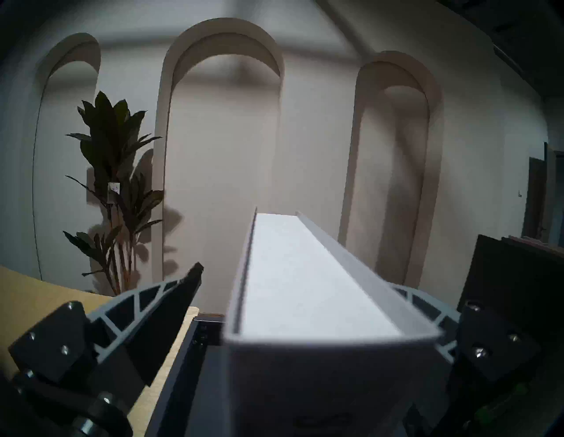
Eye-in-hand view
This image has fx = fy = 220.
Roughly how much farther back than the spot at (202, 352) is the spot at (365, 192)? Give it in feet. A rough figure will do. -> 4 feet
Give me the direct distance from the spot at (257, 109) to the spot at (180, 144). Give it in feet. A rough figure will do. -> 2 feet
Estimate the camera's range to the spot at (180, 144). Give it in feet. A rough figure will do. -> 5 feet
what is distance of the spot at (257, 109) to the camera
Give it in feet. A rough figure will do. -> 5 feet
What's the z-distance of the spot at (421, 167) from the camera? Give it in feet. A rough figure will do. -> 6 feet
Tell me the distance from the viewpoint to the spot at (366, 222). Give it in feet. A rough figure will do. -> 6 feet
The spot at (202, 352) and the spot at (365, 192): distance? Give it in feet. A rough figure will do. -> 5 feet
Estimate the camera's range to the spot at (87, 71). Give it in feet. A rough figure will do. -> 4 feet
